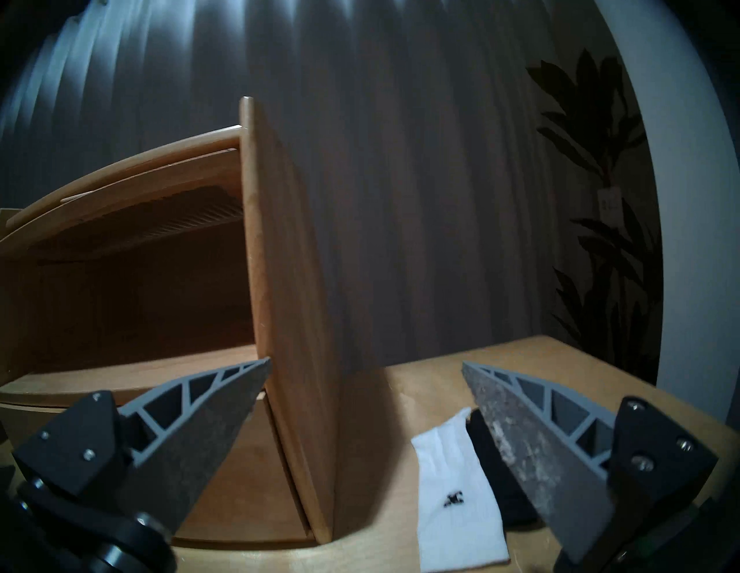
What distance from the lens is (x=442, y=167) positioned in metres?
1.033

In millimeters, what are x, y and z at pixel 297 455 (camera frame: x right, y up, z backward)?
(-50, -126, -194)

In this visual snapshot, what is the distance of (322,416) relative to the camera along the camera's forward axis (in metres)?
0.292

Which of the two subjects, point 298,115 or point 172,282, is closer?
point 172,282

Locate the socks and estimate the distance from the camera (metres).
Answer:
(461, 495), 0.226 metres

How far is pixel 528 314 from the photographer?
3.585ft

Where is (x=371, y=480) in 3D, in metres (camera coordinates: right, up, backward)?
(0.005, -0.211, -0.281)

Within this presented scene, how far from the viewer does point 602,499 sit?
4.1 cm

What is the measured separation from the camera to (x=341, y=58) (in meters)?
1.009

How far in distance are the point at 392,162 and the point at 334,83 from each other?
394mm

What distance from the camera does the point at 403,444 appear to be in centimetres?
33.2

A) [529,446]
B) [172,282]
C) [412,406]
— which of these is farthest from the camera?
[172,282]

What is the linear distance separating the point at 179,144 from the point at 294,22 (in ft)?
4.016

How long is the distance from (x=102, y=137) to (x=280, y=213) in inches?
52.91

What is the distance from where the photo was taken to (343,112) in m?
1.022

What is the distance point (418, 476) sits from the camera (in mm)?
276

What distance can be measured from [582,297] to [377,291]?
2.913 ft

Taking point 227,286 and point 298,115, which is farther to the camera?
point 298,115
